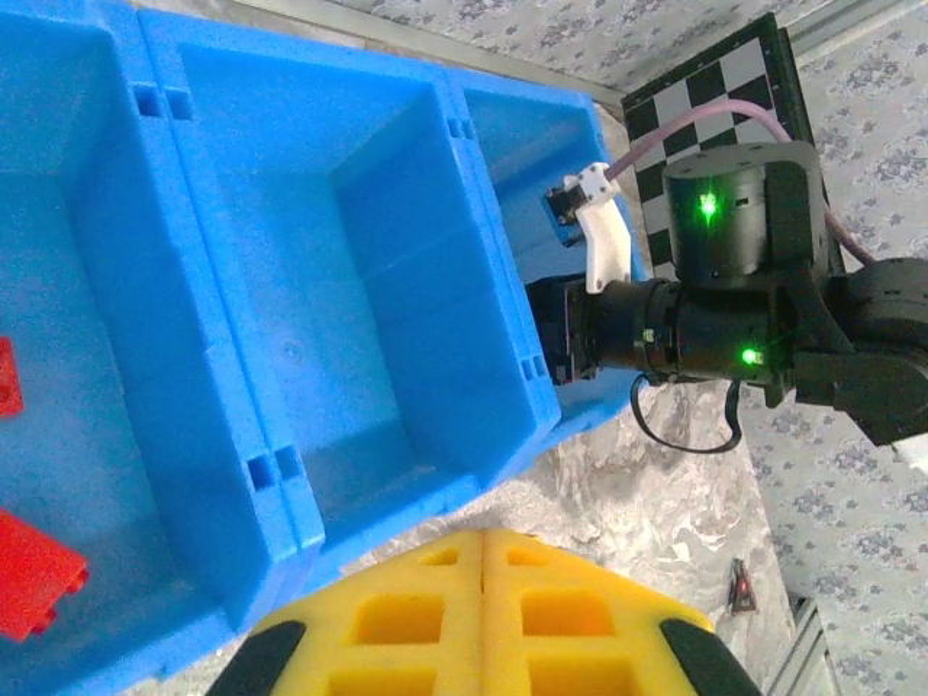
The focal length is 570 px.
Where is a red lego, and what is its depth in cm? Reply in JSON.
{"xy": [10, 395], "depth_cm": 22.5}
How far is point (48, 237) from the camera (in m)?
0.261
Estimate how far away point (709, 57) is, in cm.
61.8
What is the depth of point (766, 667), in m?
0.660
